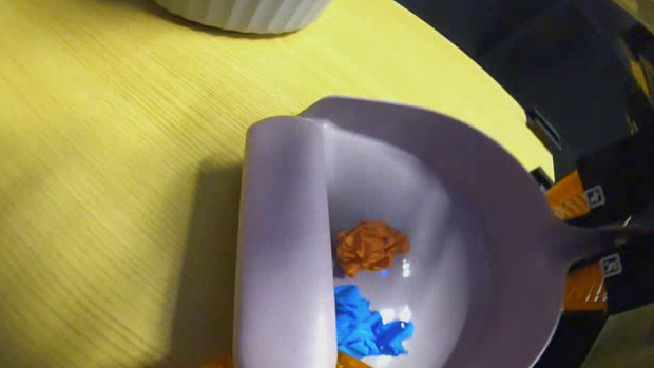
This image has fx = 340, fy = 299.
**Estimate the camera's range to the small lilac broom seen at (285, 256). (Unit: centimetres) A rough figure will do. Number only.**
11

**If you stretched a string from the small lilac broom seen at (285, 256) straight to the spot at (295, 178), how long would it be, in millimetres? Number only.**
35

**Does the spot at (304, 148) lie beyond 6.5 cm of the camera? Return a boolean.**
true

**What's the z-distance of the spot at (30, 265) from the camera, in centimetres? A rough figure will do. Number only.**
12

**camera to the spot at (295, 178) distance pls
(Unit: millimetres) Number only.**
127

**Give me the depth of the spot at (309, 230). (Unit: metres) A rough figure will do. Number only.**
0.12

